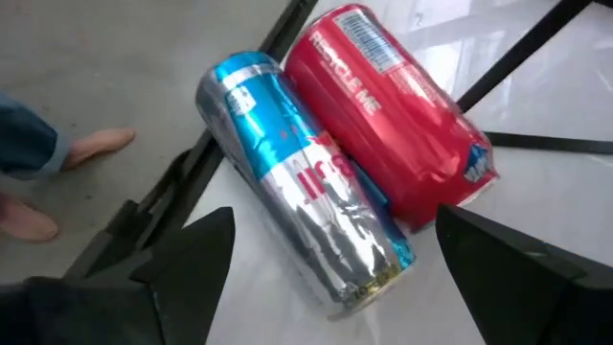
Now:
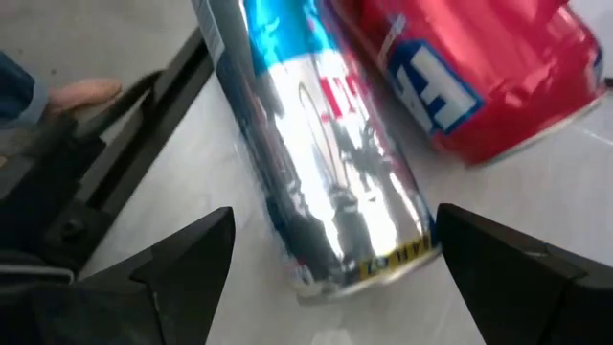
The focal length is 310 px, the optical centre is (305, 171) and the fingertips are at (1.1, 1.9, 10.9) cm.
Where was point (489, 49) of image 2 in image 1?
[413, 147]
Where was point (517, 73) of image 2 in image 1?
[434, 162]
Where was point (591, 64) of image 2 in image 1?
[481, 158]
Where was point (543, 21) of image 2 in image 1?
[447, 128]
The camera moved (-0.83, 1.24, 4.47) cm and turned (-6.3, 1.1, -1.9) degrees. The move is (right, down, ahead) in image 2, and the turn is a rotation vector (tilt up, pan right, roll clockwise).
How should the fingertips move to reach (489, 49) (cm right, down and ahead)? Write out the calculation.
Match in image 1: (413, 147)
Lens distortion: small
Corrected for the turn = (413, 147) rotated by (6.3, -1.1, 1.9) degrees = (409, 116)
Shift in x = 409 − 489 = -80 px
Pixels from centre = 409 − 305 = 104 px
Depth = (focal length × move right − pixels from centre × move ahead) / shift = (310 × (-0.83) − 104 × 4.47) / (-80) = (-257.3 − 464.88) / (-80) = -722.18 / (-80) = 9.0 cm
Right of the camera = (x − centre x) × depth / focal length = (489 − 305) × 9.0 / 310 = 5.3 cm
Down from the camera = (y − centre y) × depth / focal length = (49 − 171) × 9.0 / 310 = -3.5 cm
From the fingertips = (right, down, depth) − fingertips = (5.3, -3.5, 9.0) − (1.1, 1.9, 10.9) = (4.2, -5.4, -1.9) cm
Is that point where the fingertips would close? no
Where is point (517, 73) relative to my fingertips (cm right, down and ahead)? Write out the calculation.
Match in image 1: (434, 162)
Lens distortion: small
Corrected for the turn = (434, 162) rotated by (6.3, -1.1, 1.9) degrees = (429, 132)
Shift in x = 429 − 517 = -88 px
Pixels from centre = 429 − 305 = 124 px
Depth = (focal length × move right − pixels from centre × move ahead) / shift = (310 × (-0.83) − 124 × 4.47) / (-88) = (-257.3 − 554.28) / (-88) = -811.58 / (-88) = 9.2 cm
Right of the camera = (x − centre x) × depth / focal length = (517 − 305) × 9.2 / 310 = 6.3 cm
Down from the camera = (y − centre y) × depth / focal length = (73 − 171) × 9.2 / 310 = -2.9 cm
From the fingertips = (right, down, depth) − fingertips = (6.3, -2.9, 9.2) − (1.1, 1.9, 10.9) = (5.2, -4.8, -1.7) cm
Is that point where the fingertips would close? no
